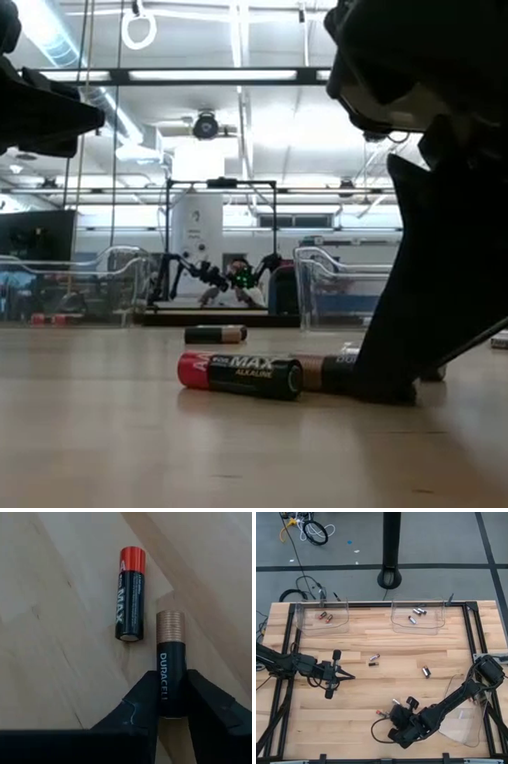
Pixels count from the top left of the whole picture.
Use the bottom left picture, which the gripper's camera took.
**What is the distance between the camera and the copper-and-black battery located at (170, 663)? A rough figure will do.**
10 centimeters

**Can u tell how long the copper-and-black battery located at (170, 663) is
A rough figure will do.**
5 centimeters

